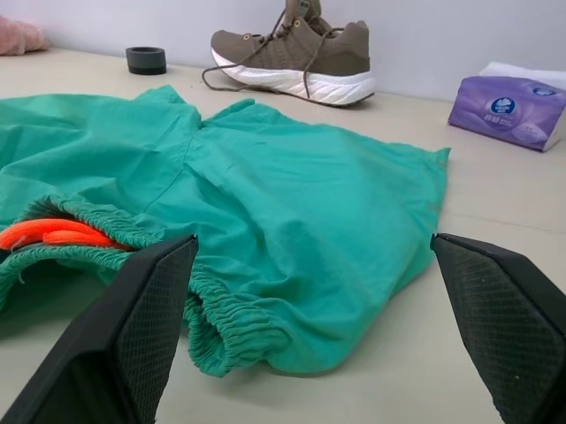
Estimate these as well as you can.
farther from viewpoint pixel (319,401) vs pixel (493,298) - pixel (319,401)
